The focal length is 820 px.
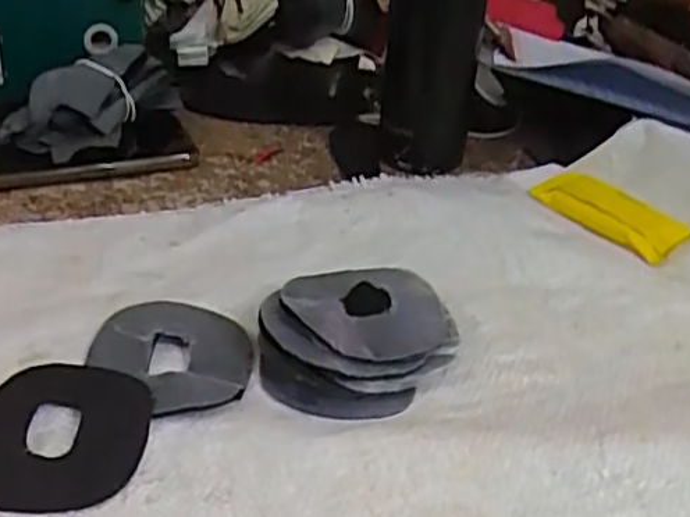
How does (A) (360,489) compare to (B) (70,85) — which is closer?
(A) (360,489)

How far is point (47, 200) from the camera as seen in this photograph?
51.3 cm

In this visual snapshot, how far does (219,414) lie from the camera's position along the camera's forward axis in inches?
14.52

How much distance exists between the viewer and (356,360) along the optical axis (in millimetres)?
388

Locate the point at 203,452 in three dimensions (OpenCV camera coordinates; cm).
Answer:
(-6.1, 8.3, 35.2)

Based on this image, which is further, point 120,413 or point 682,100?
point 682,100

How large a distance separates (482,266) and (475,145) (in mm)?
183

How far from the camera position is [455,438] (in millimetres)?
371

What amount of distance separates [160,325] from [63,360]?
0.050m

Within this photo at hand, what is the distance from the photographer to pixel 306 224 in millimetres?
522

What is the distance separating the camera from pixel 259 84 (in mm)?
683

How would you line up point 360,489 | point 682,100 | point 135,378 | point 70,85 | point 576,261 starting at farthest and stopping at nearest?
point 682,100 > point 70,85 > point 576,261 > point 135,378 > point 360,489

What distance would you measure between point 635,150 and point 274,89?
0.933ft

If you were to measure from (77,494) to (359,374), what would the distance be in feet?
0.443

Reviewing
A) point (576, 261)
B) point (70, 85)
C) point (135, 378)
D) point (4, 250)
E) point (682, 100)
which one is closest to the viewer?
point (135, 378)

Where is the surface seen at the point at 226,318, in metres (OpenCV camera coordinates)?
(-0.062, 0.031, 0.424)

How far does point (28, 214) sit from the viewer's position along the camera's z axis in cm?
50.9

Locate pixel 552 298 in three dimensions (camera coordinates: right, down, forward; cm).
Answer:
(12.0, 2.3, 48.1)

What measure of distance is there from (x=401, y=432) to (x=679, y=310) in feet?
0.681

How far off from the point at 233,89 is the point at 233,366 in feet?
1.081

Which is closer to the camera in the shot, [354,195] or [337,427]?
[337,427]

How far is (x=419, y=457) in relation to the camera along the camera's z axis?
35.9 centimetres

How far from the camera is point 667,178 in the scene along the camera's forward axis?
0.577 metres
